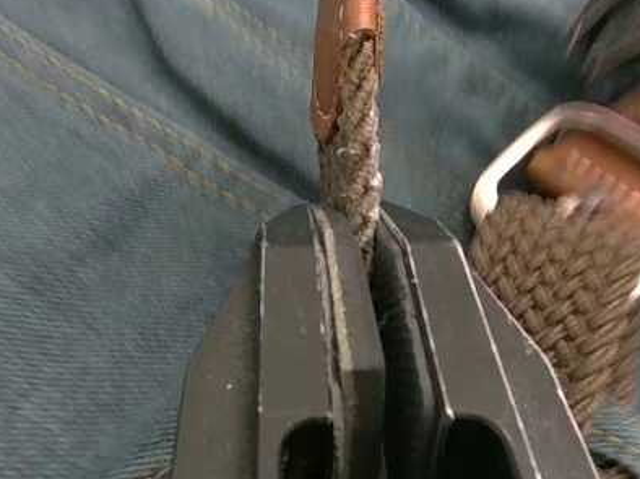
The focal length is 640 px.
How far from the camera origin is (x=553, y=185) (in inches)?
5.67

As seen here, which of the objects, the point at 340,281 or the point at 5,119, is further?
the point at 5,119

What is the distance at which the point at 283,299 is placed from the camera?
0.066 m

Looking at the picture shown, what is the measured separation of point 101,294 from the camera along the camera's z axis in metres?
0.119

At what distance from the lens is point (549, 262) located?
0.122 metres

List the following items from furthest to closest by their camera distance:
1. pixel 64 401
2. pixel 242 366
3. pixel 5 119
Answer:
pixel 5 119 > pixel 64 401 > pixel 242 366

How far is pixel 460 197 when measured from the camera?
0.147 metres

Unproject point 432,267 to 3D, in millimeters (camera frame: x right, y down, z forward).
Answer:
(12, 3, 70)

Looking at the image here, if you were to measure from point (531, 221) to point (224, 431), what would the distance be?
0.091m

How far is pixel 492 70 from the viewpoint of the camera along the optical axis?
0.175 metres

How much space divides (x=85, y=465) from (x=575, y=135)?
124mm

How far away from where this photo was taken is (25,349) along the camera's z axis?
4.31 inches

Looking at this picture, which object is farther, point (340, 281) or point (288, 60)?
point (288, 60)

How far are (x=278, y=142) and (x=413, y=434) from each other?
96 mm

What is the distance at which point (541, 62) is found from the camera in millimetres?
180

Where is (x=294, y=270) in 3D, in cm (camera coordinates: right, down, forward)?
(-0.3, 0.3, 7.0)

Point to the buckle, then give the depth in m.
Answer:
(609, 185), 0.141 m

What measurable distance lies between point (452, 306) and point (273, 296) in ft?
0.060
